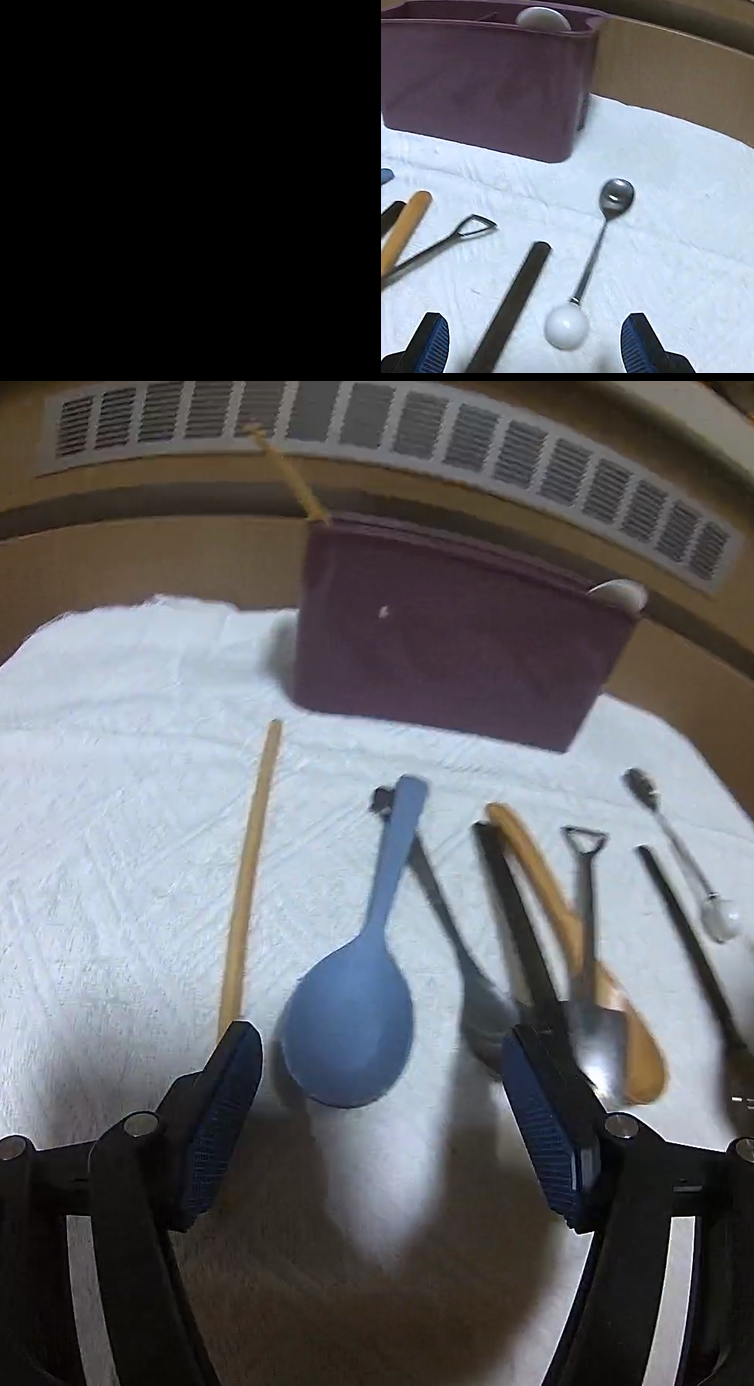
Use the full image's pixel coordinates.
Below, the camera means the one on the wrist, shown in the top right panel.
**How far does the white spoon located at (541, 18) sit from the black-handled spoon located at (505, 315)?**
17 cm

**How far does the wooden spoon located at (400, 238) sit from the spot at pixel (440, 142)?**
11 cm

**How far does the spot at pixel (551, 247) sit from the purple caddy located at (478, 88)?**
13 cm

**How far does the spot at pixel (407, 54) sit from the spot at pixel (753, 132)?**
33 cm

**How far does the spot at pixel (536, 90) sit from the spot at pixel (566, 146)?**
5 cm

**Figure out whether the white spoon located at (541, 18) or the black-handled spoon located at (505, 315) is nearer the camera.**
the black-handled spoon

